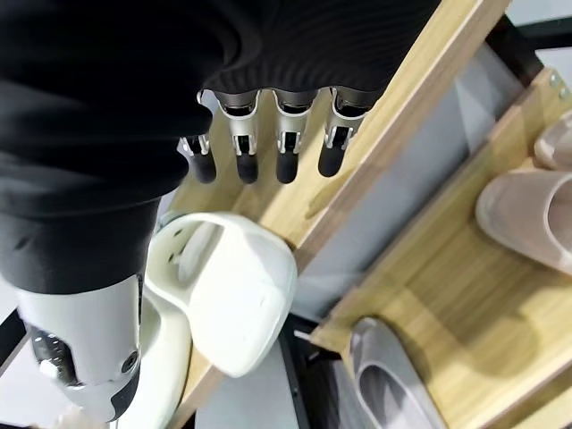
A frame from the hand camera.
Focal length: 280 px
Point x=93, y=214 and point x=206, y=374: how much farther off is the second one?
Approximately 17 cm.
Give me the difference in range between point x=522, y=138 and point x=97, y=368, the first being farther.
Approximately 30 cm.
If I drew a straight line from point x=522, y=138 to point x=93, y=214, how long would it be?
Approximately 50 cm.
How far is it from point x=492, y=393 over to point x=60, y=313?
Approximately 46 cm.
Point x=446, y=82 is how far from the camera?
Approximately 18 cm.
